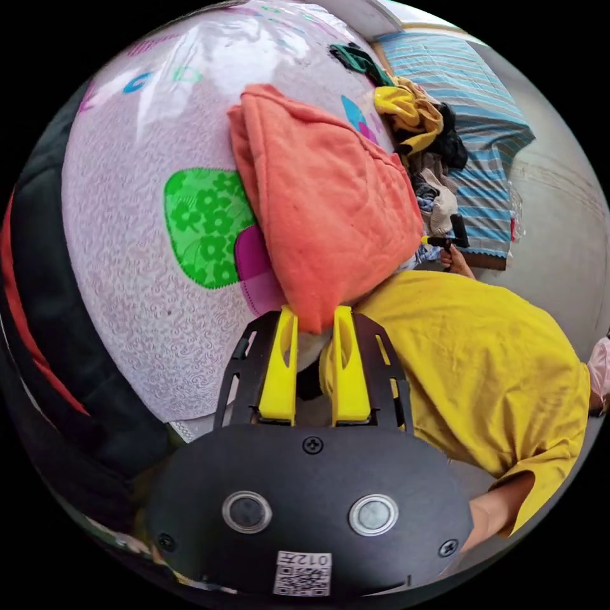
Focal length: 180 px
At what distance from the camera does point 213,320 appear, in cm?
16.0 centimeters.
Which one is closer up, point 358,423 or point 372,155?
Point 358,423.
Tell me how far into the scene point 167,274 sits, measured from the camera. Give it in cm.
11.9 centimeters.
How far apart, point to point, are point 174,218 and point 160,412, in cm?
19.4 centimeters.
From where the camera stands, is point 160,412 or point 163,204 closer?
Point 163,204.
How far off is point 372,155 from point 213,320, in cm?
39.5 centimeters.
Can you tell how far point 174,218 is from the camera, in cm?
11.5 centimeters.
